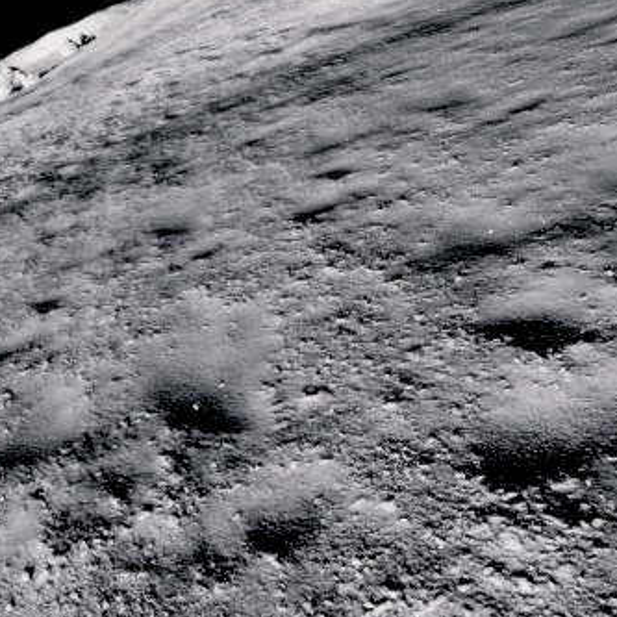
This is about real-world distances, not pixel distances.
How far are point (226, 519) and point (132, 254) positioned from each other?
16.4 feet

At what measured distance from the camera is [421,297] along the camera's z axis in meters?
4.80

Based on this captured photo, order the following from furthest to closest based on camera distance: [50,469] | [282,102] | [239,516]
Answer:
[282,102] → [50,469] → [239,516]

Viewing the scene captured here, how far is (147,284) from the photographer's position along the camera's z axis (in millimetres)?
6833

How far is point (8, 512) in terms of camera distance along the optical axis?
170 inches

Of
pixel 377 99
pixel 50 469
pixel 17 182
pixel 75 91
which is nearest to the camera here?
pixel 50 469

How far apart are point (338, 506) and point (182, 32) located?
34442mm

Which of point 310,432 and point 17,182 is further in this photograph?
point 17,182

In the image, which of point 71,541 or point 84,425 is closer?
point 71,541

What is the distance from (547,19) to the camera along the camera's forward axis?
9.90 meters

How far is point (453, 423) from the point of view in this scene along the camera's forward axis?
3705mm

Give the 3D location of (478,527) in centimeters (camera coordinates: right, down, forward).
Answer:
(77, 100, 315)

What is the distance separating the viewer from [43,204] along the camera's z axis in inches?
494

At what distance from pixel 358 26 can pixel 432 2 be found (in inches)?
81.0

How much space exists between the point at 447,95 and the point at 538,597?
7223mm

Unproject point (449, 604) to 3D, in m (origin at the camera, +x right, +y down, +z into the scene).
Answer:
(0.57, 1.25, 2.90)

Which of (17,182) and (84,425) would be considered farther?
(17,182)

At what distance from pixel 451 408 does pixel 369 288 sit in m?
1.59

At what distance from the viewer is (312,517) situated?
11.4 ft

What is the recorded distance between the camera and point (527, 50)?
29.3 feet

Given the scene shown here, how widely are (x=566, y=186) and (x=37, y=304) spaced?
6.27 meters

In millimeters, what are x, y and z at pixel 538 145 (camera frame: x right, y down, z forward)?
(2266, -1690, 6246)

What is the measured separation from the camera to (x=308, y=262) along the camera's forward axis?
5.90m
